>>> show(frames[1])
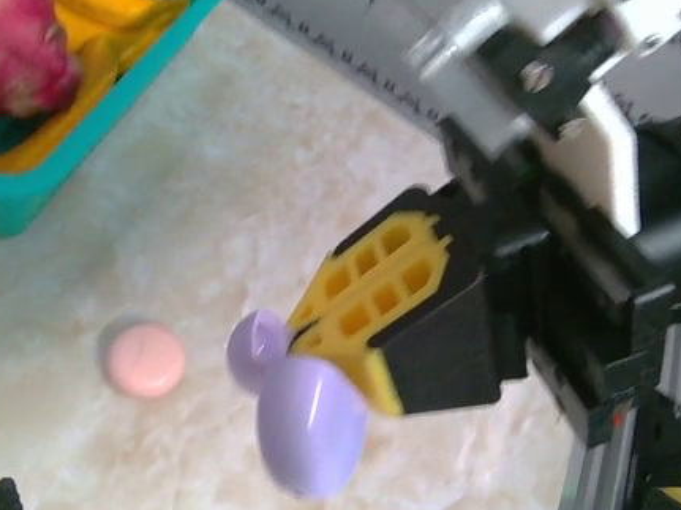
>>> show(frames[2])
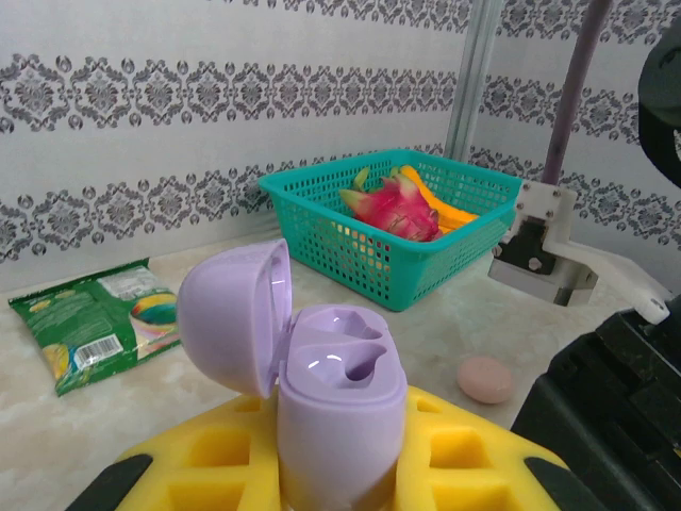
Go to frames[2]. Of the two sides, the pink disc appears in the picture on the right.
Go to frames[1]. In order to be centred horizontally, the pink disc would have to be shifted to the right.
